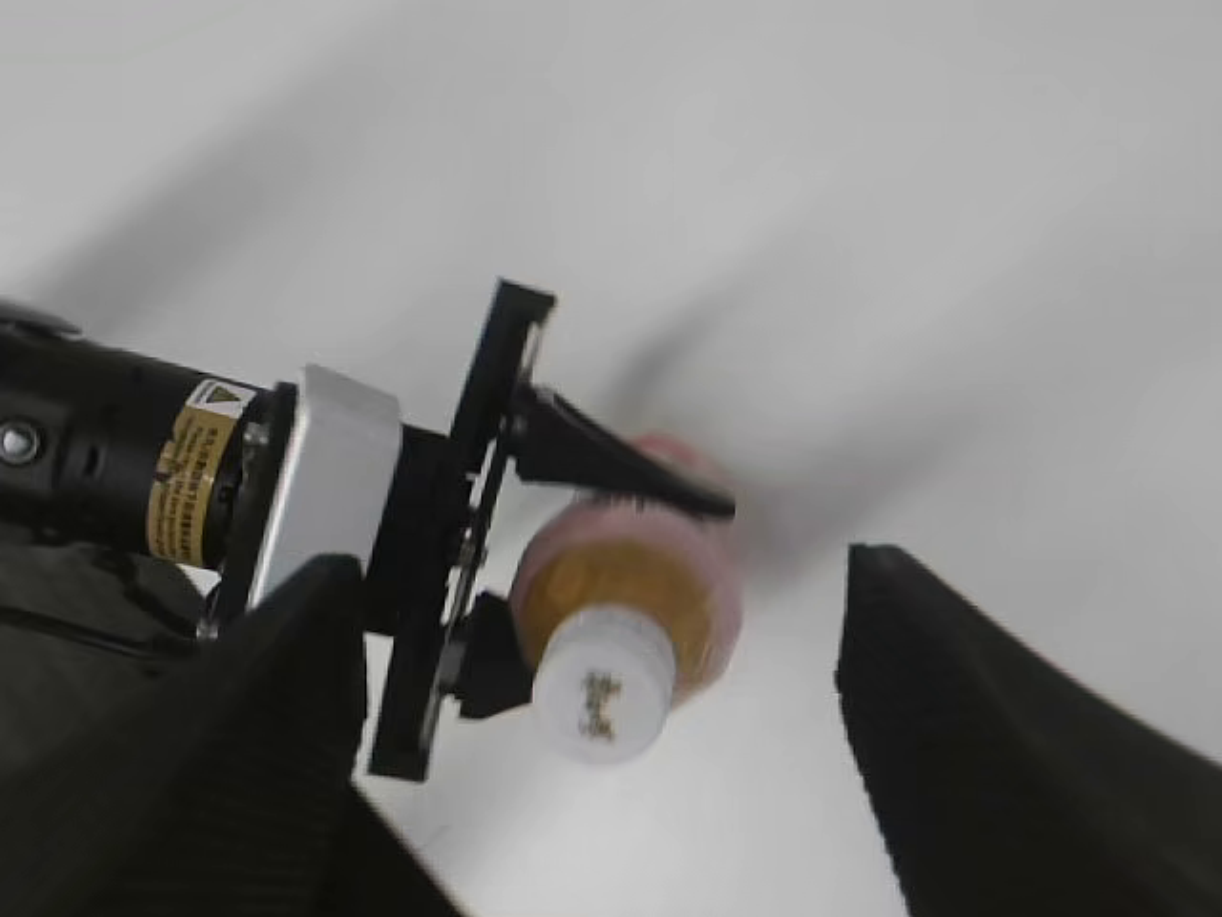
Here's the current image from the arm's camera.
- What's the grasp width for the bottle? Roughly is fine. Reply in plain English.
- Roughly 7 centimeters.
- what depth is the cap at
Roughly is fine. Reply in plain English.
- I'd estimate 21 centimeters.
